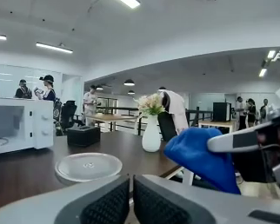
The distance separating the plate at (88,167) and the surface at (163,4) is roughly 3.79 m.
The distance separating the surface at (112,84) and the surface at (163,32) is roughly 3.29 m.
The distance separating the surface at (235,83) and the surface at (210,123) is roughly 2.17 m.
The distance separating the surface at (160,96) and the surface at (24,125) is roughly 0.70 m.
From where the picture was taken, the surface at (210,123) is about 2.91 m away.
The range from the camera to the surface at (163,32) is 3.08 m.
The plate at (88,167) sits 0.46 m from the camera.
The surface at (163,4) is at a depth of 2.72 m.
